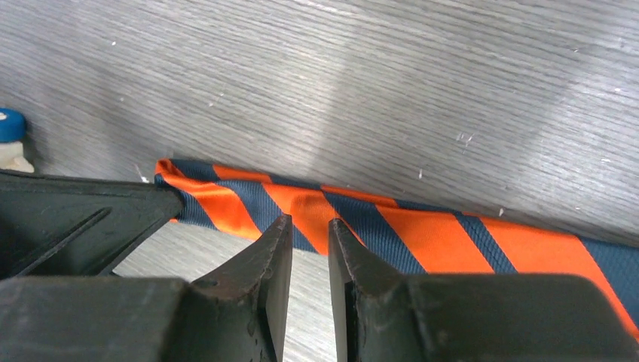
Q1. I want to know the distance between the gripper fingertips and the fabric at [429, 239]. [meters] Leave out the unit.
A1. 0.053

